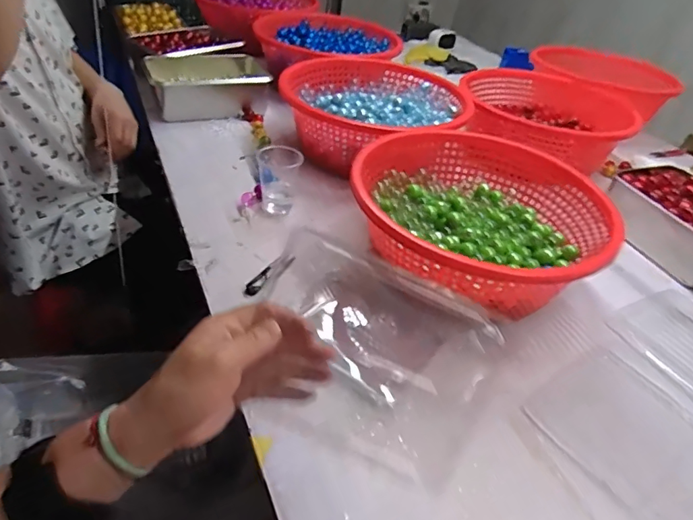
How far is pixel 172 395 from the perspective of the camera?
1.093 ft

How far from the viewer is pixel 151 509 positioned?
74.5cm

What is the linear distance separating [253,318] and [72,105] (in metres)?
0.755

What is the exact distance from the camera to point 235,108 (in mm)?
1029

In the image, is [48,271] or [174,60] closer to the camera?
[48,271]

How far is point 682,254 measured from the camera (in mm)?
765

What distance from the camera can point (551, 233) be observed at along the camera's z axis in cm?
72.7

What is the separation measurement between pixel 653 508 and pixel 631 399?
0.130m

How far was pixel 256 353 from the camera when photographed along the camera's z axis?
365 mm

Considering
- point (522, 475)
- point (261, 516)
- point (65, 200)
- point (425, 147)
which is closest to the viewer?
point (522, 475)

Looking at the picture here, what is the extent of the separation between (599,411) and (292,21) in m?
1.092

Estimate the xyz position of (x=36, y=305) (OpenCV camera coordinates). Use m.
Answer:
(-0.919, 0.135, 1.461)

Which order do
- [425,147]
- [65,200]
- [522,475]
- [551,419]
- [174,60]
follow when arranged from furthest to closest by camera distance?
1. [174,60]
2. [65,200]
3. [425,147]
4. [551,419]
5. [522,475]

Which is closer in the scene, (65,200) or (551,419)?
(551,419)

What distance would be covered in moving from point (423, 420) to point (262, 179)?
46.4 cm

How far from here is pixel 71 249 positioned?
36.25 inches

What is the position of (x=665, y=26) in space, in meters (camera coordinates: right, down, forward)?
(1.294, -0.949, 2.012)

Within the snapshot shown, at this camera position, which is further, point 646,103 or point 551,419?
point 646,103

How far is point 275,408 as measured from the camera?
0.506 metres

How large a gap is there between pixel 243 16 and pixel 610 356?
1164 mm

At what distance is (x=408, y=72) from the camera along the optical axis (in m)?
1.073

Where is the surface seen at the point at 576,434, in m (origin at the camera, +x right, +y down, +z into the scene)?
(0.250, 0.191, 0.537)

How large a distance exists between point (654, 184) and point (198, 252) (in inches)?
29.78
